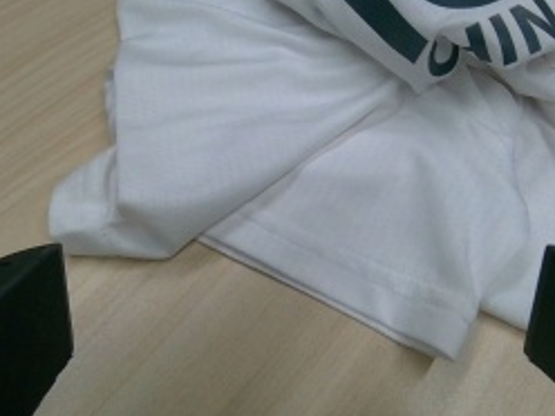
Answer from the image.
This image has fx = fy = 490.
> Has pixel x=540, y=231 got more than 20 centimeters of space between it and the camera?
no
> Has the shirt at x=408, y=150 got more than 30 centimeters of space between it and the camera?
no
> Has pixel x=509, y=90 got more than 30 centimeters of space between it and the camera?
no
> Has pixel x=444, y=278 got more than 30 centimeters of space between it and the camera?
no
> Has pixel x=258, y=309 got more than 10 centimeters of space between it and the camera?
yes
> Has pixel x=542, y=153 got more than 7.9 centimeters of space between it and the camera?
yes
